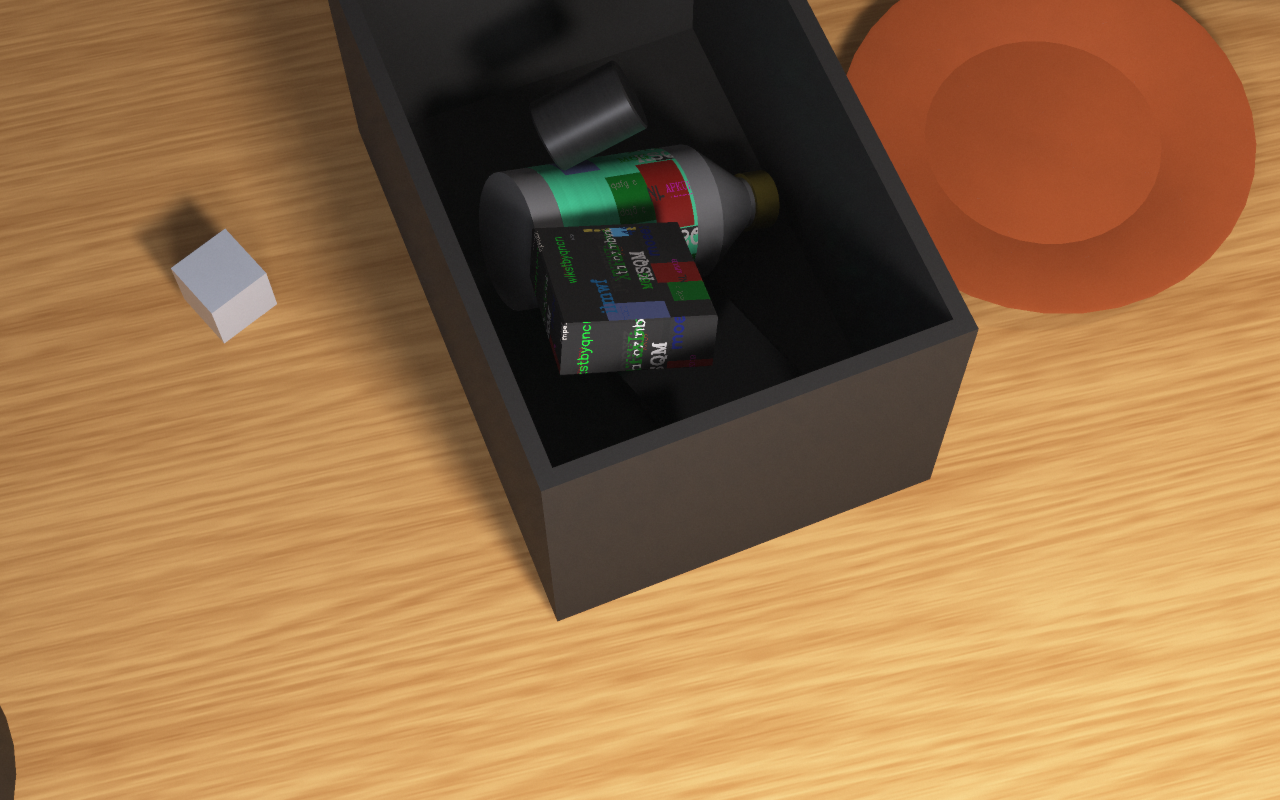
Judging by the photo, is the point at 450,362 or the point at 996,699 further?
the point at 450,362

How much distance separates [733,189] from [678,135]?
0.09 meters

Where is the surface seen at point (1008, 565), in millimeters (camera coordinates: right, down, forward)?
(181, 81, 1033)

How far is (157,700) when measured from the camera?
1006mm

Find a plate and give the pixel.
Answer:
[1060,143]

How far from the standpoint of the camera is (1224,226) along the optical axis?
3.583 ft

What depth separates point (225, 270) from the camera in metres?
1.06

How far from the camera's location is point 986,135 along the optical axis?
112.9cm

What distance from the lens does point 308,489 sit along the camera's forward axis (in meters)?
1.05

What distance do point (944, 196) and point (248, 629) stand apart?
0.42 meters

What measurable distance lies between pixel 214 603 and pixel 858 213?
0.36m

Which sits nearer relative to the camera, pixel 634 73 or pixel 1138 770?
pixel 1138 770

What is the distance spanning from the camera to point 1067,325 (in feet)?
3.56

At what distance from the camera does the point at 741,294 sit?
3.581 feet

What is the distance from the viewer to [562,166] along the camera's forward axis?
100.4 centimetres

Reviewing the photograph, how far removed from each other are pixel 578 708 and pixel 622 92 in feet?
0.96

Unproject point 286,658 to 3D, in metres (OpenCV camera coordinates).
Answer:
(-0.171, 0.125, 1.014)

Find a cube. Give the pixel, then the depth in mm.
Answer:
(224, 285), 1059 mm

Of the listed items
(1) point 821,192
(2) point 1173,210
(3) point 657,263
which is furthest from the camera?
(2) point 1173,210
